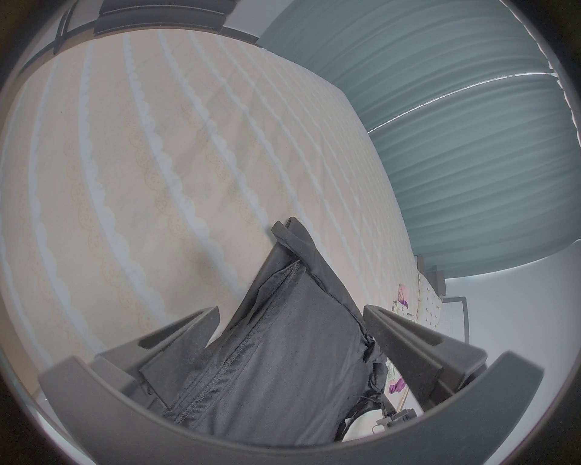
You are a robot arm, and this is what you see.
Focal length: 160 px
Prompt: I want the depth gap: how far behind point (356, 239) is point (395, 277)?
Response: ~8.0 in

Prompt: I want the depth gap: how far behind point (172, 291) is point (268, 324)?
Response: ~2.1 in

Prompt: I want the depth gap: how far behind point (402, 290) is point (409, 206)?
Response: ~25.2 in

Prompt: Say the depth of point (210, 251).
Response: ~6.0 in

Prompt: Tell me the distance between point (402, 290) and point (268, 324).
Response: ~27.0 in

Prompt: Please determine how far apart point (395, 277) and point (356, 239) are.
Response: ~15.3 in

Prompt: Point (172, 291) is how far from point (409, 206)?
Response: ~65.5 in

